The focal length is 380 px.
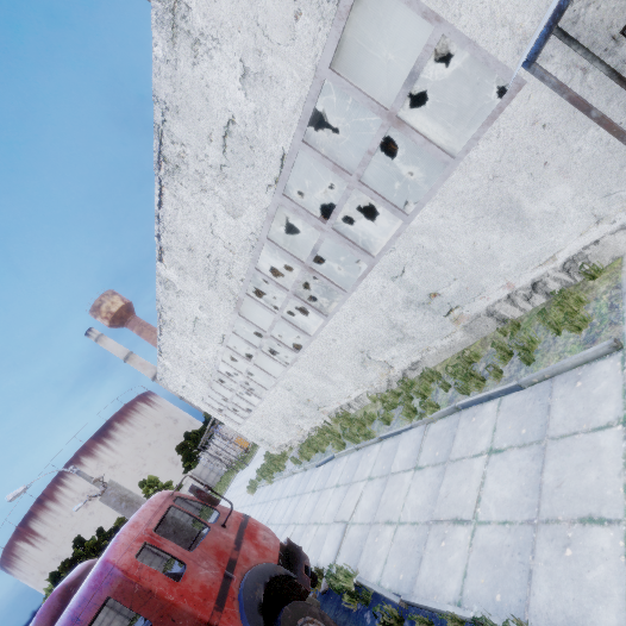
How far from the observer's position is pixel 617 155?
4477mm

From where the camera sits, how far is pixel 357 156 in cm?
2651

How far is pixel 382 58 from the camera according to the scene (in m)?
17.9

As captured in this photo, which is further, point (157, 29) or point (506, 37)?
point (157, 29)

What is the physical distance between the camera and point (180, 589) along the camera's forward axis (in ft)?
15.5

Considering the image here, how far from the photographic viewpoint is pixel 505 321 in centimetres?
717

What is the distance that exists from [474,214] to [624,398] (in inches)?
130

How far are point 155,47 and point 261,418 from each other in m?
15.1

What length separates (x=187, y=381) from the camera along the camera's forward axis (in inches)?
765

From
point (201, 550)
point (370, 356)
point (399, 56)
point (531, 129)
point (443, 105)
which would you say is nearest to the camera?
point (531, 129)

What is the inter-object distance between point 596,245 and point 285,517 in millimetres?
12280

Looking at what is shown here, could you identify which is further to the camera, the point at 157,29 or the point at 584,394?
the point at 157,29

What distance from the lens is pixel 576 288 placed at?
19.1ft

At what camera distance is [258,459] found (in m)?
28.9

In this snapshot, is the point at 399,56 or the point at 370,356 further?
the point at 399,56

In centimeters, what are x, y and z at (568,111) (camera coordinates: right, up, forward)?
(309, 244, 442)

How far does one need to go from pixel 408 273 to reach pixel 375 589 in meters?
5.36

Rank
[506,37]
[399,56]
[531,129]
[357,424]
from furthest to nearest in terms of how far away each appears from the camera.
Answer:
[399,56], [357,424], [531,129], [506,37]

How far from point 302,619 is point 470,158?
7.04 metres

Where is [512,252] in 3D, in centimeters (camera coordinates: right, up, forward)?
(329, 99, 607)

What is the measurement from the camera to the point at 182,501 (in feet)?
157

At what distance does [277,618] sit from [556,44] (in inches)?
314

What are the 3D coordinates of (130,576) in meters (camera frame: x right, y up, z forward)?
(-2.10, -3.05, 4.55)
